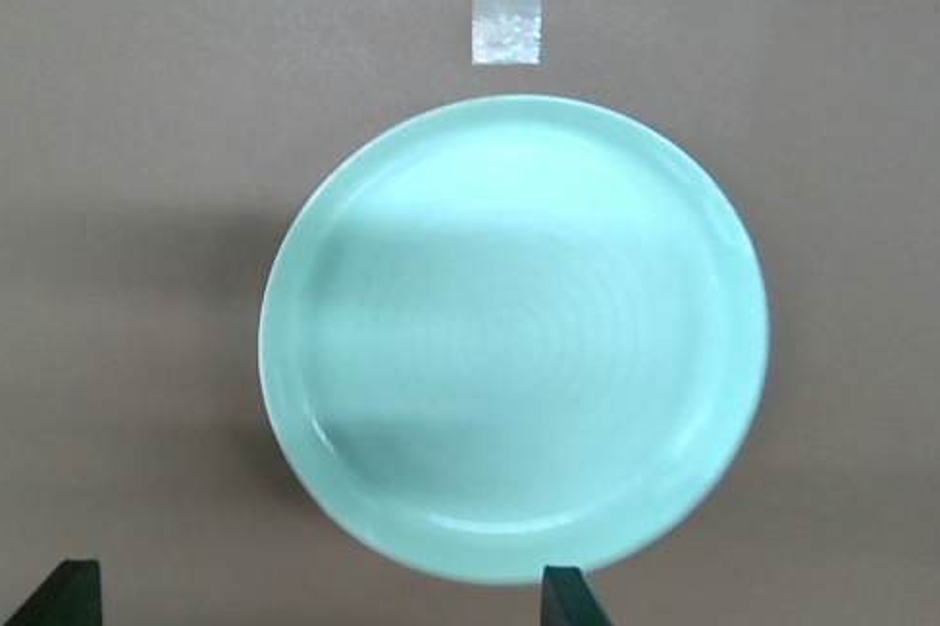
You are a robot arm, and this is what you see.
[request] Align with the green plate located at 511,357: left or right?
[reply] Looks like right.
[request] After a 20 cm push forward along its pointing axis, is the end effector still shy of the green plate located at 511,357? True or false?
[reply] False
